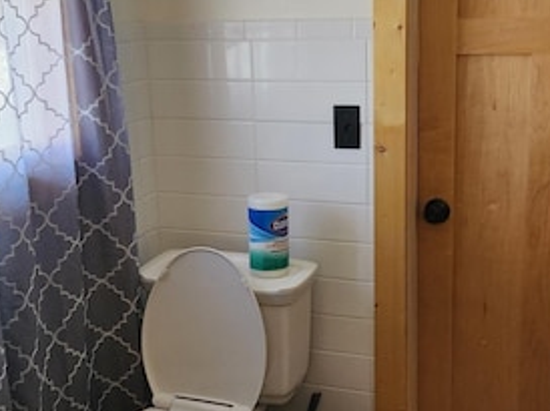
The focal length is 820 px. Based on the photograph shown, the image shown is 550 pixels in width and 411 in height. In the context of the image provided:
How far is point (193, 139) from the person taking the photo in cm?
241

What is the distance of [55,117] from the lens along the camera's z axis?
1984mm

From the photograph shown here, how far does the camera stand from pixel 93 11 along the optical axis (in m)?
2.06

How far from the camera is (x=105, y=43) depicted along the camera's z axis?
6.89 feet

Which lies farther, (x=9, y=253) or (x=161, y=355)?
(x=161, y=355)

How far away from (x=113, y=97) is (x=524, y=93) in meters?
1.07

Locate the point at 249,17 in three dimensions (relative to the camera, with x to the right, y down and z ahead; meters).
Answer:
(-0.07, -0.52, 2.26)

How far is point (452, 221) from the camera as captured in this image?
2.26 m

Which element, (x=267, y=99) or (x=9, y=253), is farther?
(x=267, y=99)

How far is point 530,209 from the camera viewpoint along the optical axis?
85.1 inches

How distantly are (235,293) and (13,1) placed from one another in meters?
0.89

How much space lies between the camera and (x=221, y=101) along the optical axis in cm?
234

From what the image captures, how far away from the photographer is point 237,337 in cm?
216

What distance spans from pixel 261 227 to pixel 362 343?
459 mm

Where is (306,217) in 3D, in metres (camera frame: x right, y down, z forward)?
(0.09, 0.03, 2.31)

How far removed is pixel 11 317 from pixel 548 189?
138 centimetres

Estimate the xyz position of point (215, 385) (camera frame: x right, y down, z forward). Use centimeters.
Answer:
(-16, 48, 219)

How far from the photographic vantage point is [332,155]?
2241 mm

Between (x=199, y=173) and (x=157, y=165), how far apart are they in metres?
0.14

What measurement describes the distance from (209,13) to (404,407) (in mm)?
1242

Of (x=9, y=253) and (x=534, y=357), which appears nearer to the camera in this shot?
(x=9, y=253)
